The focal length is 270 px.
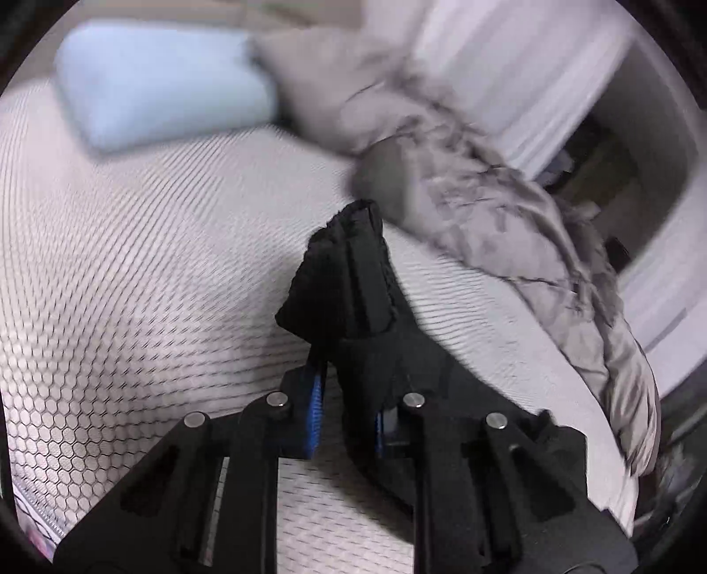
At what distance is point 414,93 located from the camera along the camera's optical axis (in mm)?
640

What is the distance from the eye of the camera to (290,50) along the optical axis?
18.52 inches

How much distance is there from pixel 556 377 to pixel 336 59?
0.97 metres

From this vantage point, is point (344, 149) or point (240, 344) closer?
point (240, 344)

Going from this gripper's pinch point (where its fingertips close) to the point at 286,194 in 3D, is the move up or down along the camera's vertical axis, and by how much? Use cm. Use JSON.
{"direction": "up", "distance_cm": 16.4}

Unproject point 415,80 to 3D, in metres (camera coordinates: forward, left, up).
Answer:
(0.628, -0.200, 0.583)

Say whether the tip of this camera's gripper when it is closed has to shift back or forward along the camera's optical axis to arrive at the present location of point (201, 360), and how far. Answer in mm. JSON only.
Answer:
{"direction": "forward", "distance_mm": 49}

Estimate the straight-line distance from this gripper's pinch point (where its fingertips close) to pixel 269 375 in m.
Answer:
0.10

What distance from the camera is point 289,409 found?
0.237 feet

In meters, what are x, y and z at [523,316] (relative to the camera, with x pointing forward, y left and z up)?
(0.611, -0.463, -0.094)

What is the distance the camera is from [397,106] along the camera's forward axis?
61.3 centimetres

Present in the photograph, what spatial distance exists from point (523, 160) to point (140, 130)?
6.100 ft

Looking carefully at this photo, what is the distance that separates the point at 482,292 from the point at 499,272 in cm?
16.7

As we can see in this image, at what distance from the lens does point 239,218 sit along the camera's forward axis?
0.30 metres

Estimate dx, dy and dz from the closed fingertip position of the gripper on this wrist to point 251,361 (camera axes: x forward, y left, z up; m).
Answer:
(0.072, 0.075, -0.029)

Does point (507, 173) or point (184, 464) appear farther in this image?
point (507, 173)

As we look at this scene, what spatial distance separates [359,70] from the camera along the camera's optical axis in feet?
1.88

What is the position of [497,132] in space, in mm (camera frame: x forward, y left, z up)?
(1356, -941, 926)

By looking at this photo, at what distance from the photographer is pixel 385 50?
0.59 metres

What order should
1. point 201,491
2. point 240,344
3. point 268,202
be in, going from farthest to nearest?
point 268,202 > point 240,344 > point 201,491

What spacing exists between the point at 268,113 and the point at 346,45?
0.32m

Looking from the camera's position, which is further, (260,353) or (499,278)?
(499,278)

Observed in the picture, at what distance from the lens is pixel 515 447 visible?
0.05 metres

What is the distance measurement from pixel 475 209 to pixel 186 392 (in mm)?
708

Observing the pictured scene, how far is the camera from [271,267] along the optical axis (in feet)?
0.92

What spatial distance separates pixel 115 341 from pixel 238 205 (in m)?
0.23

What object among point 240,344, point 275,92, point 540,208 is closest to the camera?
point 240,344
